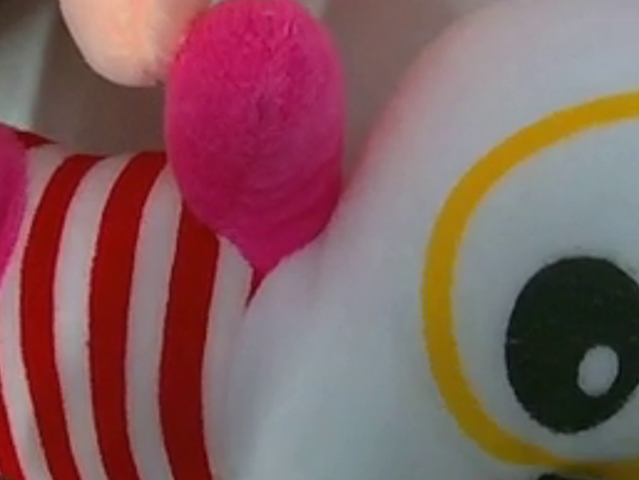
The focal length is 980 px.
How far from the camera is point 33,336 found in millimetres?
138

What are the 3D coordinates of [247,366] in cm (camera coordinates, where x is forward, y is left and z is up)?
(12.9, 1.0, -1.7)

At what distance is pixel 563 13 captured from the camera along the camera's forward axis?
0.124 m

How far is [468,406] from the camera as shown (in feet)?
0.401

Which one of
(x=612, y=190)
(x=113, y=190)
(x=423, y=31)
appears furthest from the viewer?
(x=423, y=31)

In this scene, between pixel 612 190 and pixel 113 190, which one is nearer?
pixel 612 190

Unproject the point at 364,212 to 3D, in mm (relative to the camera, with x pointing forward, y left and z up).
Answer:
(126, -6, 3)

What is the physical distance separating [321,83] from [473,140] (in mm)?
20

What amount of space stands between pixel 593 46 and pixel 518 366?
0.039 metres

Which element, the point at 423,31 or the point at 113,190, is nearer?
the point at 113,190

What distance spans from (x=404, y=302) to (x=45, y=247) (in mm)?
53

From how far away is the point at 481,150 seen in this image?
11.9cm

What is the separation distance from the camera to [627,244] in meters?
0.117

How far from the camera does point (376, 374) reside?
4.84 inches

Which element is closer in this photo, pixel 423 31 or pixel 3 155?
pixel 3 155

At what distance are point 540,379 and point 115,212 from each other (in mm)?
62

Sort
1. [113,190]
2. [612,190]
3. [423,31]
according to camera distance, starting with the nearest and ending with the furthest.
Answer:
1. [612,190]
2. [113,190]
3. [423,31]

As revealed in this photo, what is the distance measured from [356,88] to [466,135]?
0.077 m

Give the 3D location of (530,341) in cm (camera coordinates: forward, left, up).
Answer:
(12.0, -2.6, -1.3)

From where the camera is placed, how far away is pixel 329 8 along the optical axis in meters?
0.194

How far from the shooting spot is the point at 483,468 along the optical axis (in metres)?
0.124

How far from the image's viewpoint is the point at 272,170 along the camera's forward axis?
0.403ft

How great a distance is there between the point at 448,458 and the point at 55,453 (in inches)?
2.29
